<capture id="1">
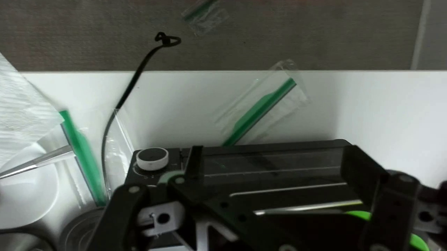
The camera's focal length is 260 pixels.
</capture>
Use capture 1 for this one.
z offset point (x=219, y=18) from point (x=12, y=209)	74 centimeters
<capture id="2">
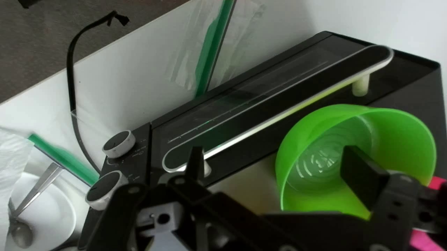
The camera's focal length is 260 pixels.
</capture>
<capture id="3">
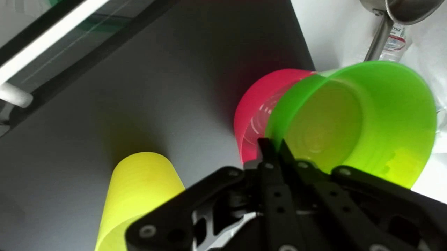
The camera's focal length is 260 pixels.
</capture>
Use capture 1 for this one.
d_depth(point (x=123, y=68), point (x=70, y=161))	73 centimeters
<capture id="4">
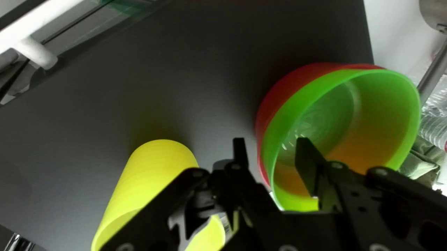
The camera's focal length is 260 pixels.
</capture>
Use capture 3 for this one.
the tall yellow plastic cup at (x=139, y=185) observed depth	19 centimeters
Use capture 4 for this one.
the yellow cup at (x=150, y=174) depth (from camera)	16 centimeters
